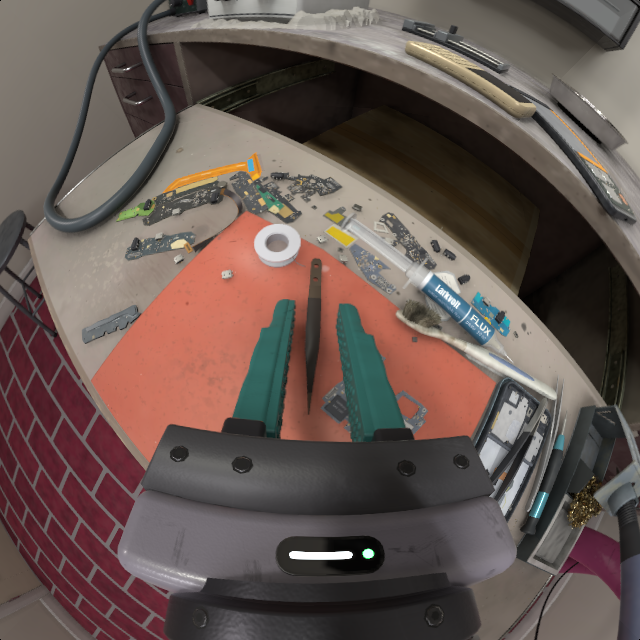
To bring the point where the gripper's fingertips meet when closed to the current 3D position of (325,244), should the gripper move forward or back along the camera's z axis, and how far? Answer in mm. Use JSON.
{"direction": "forward", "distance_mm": 50}

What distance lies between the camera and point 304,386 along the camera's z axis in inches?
6.96

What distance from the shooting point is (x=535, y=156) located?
0.118 m

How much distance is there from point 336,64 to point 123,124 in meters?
1.165

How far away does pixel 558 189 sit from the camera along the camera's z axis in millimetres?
121

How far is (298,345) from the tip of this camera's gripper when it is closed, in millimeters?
30

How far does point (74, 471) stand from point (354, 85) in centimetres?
165.2

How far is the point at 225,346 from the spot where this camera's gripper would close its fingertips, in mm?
68

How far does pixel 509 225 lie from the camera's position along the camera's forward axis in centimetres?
42.0

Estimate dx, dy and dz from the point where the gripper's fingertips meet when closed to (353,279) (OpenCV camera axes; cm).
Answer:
(2.8, -2.7, 3.8)

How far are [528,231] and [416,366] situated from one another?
1.576 feet

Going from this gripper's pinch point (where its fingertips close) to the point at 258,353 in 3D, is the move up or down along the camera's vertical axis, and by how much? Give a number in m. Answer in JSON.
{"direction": "down", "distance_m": 0.018}

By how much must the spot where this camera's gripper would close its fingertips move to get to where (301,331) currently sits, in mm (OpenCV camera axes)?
(-10, 12, 21)

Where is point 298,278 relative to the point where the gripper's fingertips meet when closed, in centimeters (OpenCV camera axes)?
(-1.4, -2.7, 3.4)

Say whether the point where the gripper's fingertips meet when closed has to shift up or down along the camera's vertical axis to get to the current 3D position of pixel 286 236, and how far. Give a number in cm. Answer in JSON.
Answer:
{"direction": "up", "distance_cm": 6.1}

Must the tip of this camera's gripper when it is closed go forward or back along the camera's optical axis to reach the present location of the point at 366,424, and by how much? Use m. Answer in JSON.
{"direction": "back", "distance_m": 0.088}

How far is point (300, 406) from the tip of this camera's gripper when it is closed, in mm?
62

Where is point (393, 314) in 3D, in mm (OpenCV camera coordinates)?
(55, -4, 199)

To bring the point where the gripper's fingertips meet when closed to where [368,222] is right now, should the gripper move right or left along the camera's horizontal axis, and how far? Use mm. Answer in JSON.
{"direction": "right", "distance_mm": 46}

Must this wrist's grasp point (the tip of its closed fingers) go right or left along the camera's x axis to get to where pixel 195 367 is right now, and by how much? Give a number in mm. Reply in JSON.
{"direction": "left", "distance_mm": 84}
